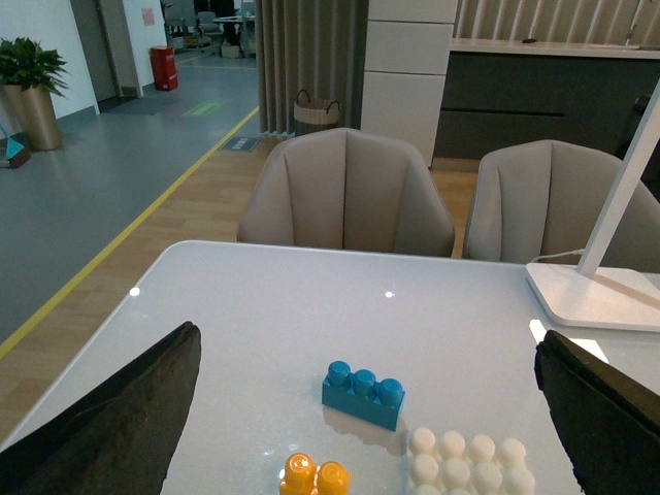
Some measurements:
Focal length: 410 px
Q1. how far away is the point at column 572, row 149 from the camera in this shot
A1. I'd estimate 91 cm.

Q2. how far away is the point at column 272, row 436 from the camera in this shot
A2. I'd estimate 47 cm.

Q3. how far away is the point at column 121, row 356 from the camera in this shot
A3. I'd estimate 58 cm.

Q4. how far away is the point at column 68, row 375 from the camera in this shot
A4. I'd estimate 54 cm.

